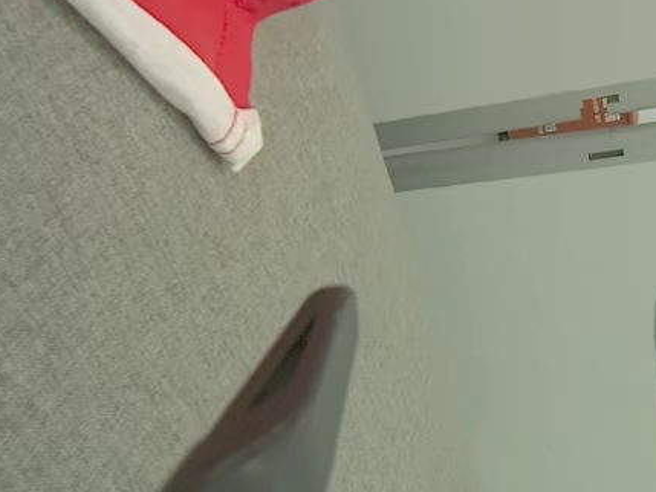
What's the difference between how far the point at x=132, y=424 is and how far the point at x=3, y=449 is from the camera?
34 millimetres
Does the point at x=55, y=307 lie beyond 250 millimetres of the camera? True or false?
false
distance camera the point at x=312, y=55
358 millimetres
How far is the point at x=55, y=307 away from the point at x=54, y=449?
34 millimetres
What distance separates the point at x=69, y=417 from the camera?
196 millimetres
